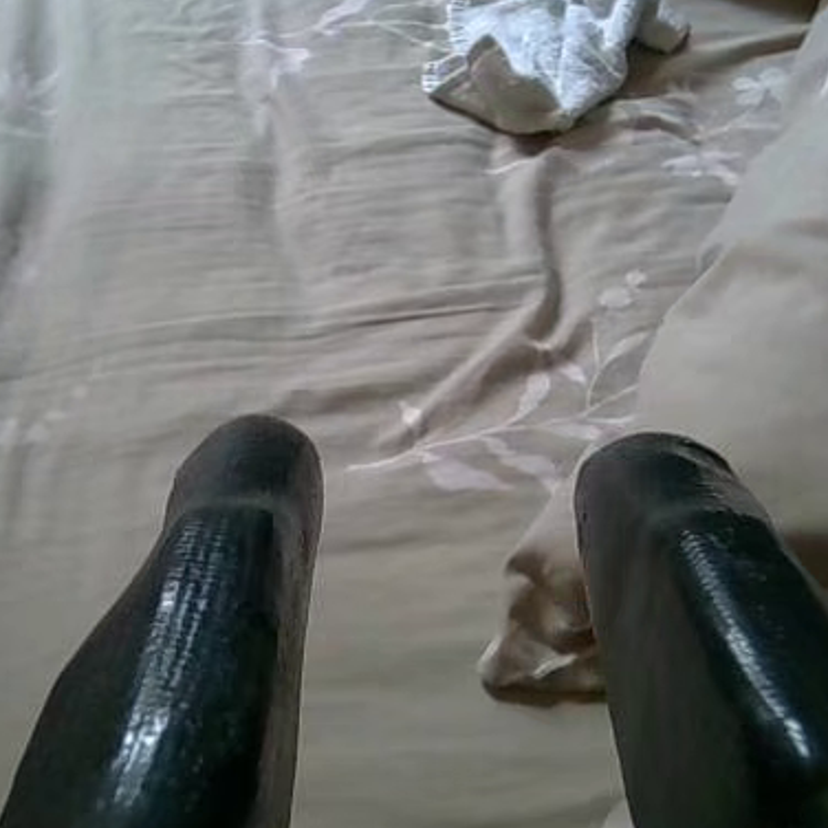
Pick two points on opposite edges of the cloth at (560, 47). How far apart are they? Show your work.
Physical size ≈ 19.7 cm
Endpoints: (424, 81), (679, 18)
Apparent size = √((679 - 424)² + (81 - 18)²) = 263 px
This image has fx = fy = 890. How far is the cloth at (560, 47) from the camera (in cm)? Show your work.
Depth = focal length × physical size / apparent size = 890 × 19.7 / 263 = 66.7 cm
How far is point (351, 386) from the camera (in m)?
0.47
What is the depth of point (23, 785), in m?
0.06
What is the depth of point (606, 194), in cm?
56.0
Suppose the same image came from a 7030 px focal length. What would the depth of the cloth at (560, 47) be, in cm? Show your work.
Depth = focal length × physical size / apparent size = 7030 × 19.7 / 263 = 526.6 cm
